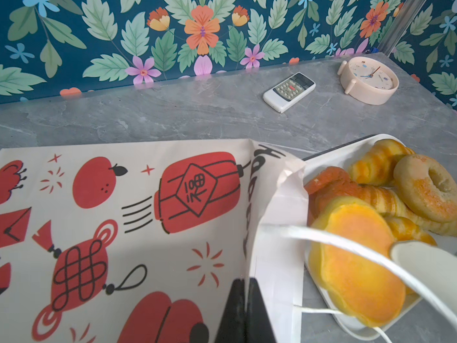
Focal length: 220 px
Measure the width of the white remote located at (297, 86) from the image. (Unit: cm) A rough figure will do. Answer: 6 cm
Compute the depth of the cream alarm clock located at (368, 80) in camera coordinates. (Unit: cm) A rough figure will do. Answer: 50 cm
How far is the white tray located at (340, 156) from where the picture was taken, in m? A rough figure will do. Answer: 0.39 m
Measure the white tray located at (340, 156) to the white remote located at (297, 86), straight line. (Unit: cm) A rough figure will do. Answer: 18 cm
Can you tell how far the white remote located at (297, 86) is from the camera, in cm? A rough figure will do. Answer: 47 cm
